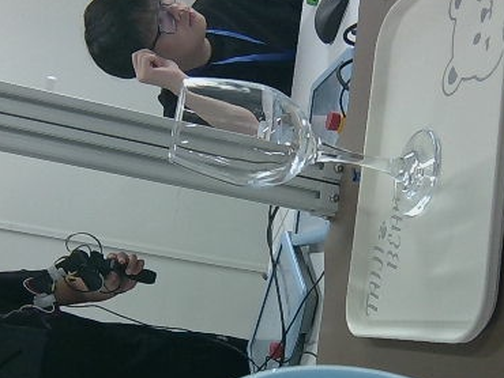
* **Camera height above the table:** 9.0 inches
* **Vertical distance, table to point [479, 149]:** 0.0 inches
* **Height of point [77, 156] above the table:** 10.6 inches
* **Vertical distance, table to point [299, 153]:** 4.1 inches
